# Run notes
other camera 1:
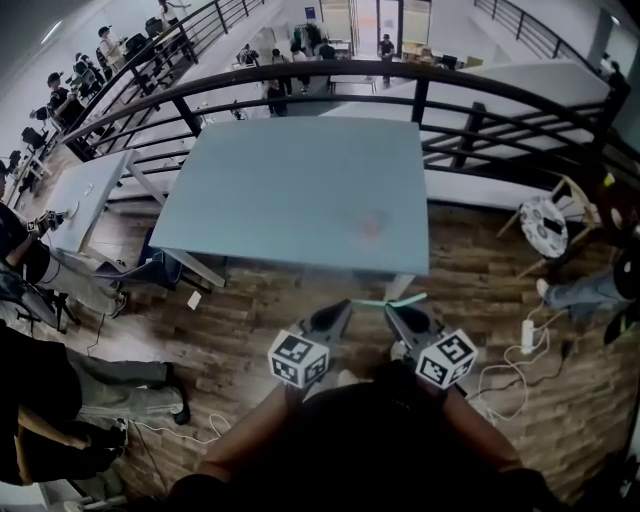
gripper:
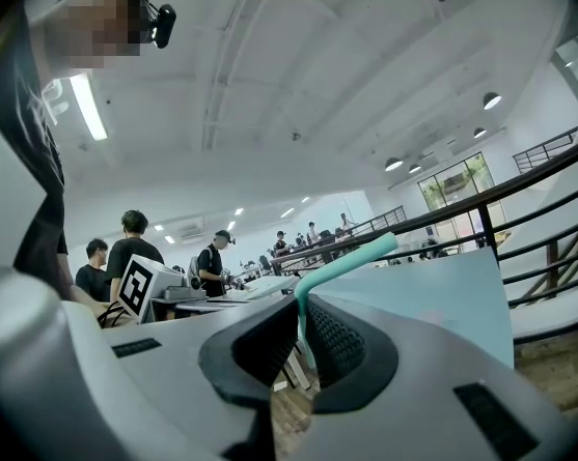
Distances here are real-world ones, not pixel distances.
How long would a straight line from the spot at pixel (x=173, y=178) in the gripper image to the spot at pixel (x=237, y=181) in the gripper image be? 123 cm
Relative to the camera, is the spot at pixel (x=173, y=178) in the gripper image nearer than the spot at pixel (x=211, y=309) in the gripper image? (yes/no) no
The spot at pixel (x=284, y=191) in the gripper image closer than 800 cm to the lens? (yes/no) yes
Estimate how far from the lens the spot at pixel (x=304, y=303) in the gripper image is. 11 cm
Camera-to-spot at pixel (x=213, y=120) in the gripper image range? 212 cm
